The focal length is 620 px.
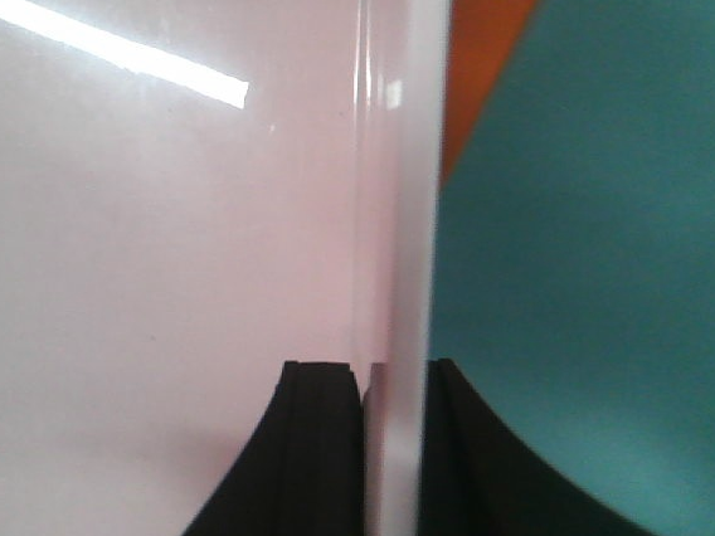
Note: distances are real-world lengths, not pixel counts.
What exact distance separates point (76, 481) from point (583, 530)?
178 mm

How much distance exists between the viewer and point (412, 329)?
94 mm

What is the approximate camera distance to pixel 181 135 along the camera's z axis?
0.181 m

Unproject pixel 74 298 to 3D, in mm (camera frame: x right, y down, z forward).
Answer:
(-84, 9, 189)

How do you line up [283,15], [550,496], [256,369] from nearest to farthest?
[550,496] → [283,15] → [256,369]

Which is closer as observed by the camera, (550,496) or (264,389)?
(550,496)

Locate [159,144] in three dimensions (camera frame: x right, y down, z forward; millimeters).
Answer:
(-58, -36, 181)

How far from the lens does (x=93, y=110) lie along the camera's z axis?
7.08 inches

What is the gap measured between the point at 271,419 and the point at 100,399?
0.123 metres

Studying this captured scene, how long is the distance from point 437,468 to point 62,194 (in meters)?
0.146

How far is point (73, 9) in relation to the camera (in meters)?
0.174

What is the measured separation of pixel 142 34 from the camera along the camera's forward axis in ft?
0.578

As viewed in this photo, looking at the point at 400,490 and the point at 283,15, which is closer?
the point at 400,490

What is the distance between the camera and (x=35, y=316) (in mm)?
190

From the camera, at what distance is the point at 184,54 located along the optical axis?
17.8 centimetres

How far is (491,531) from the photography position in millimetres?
69

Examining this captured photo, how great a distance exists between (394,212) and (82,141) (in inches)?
3.68
